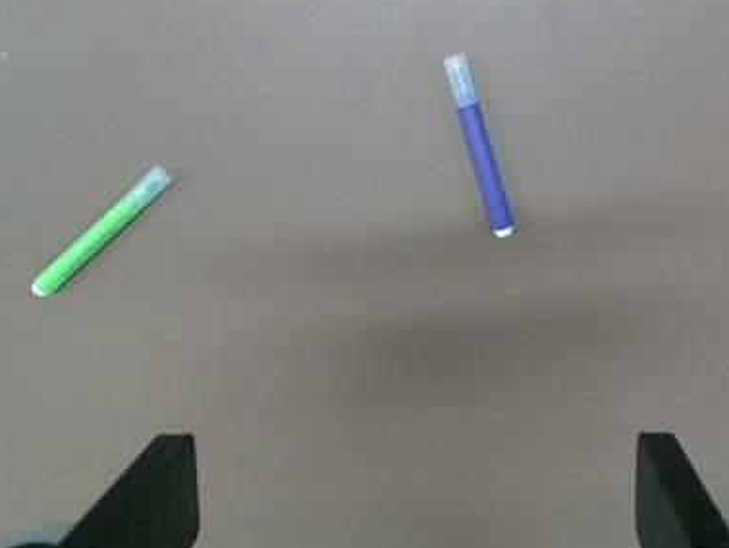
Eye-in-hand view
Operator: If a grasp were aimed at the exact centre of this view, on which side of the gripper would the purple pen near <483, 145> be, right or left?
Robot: right
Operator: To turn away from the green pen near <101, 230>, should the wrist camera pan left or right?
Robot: right
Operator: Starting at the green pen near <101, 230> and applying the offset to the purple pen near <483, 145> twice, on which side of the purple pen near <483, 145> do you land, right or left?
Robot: right
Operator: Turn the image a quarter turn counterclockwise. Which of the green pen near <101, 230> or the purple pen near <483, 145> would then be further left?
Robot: the purple pen
